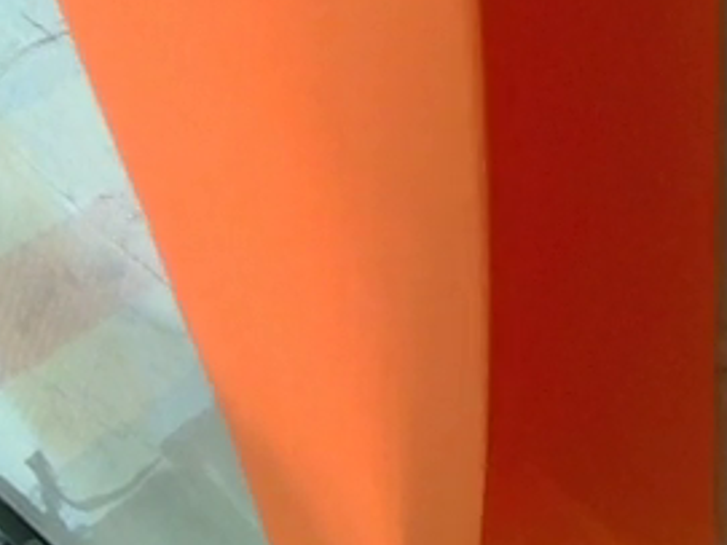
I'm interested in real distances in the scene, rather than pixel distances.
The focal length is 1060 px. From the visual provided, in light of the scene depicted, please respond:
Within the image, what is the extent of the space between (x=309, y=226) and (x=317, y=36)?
25 mm

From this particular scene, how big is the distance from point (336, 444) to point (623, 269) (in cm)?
6.8

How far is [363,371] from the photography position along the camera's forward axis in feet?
0.389

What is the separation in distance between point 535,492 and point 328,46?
1.71 inches

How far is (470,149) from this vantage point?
8.2cm

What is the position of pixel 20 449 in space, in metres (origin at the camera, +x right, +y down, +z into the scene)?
(-0.125, 0.065, 0.394)

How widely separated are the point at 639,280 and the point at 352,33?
3.1 cm

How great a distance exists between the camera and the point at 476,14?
0.237ft

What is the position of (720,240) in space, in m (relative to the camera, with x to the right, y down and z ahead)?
(0.026, -0.002, 0.074)

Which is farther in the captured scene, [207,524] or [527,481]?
[207,524]

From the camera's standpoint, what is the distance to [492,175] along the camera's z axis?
78 millimetres

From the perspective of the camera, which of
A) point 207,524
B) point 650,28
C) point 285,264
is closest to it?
point 650,28

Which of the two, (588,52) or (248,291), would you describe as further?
(248,291)

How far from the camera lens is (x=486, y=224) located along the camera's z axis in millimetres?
81

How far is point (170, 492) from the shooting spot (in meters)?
0.249

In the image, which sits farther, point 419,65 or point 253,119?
point 253,119

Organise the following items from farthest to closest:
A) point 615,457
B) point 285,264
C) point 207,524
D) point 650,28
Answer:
1. point 207,524
2. point 285,264
3. point 615,457
4. point 650,28

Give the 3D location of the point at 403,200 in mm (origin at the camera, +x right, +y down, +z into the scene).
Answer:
(4, -6, 93)

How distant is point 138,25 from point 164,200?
0.028 metres

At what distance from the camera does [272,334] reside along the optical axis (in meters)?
0.135

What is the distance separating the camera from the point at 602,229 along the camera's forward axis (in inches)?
2.97

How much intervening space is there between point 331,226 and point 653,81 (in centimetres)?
4.6

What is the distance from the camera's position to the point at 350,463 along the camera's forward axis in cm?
13.6
